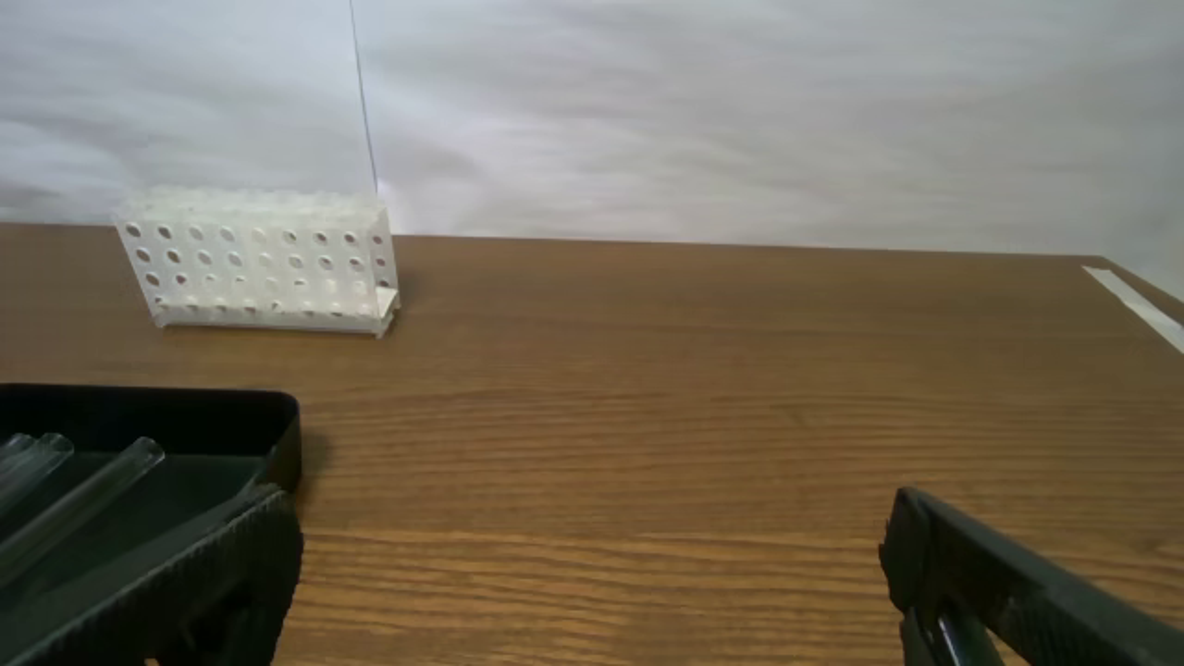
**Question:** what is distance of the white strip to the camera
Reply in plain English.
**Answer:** I'd estimate 20.9 inches.

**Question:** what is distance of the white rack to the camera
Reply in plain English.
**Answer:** I'd estimate 17.0 inches.

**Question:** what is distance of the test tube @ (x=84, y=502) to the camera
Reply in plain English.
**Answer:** I'd estimate 12.2 inches.

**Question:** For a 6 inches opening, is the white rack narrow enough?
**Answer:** yes

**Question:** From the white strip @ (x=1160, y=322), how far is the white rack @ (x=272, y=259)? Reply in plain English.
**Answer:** approx 29.2 inches

